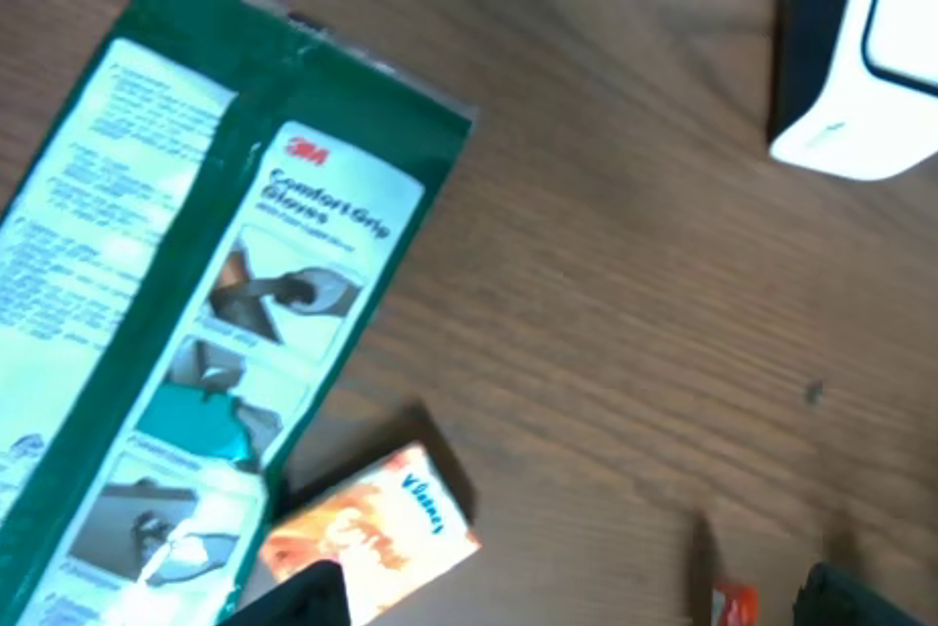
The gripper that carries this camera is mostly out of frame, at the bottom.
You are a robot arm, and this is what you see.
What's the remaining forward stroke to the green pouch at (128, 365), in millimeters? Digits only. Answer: 143
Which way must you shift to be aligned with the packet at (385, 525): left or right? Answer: left
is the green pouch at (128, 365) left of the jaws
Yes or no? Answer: yes
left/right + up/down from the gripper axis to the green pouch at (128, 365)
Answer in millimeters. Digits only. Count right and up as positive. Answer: -160, -33
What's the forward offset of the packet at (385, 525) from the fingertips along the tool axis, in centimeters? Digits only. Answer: 13
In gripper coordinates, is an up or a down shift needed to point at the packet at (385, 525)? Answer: down
